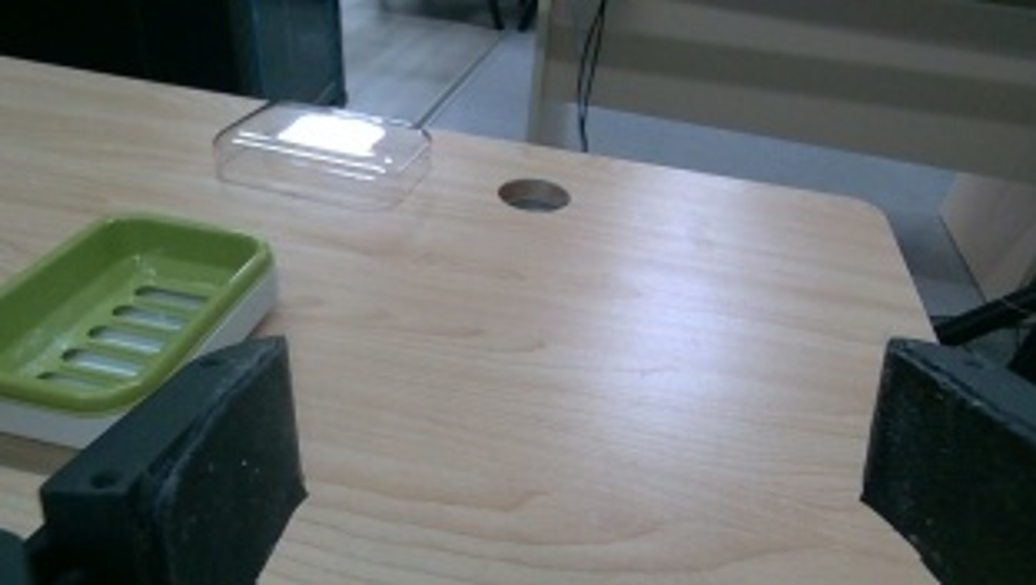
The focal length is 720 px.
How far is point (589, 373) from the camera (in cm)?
35.2
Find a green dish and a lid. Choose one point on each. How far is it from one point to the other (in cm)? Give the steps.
Green dish: pixel (97, 327), depth ≈ 32.8 cm
Lid: pixel (323, 151), depth ≈ 45.6 cm
Gap across the image ≈ 13.2 cm
Depth gap = 45.6 - 32.8 = 12.8 cm
Distance = sqrt(gap across the image^2 + depth gap^2) = sqrt(13.2^2 + 12.8^2) = 18.4 cm
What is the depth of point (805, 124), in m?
1.430
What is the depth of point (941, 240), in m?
1.902
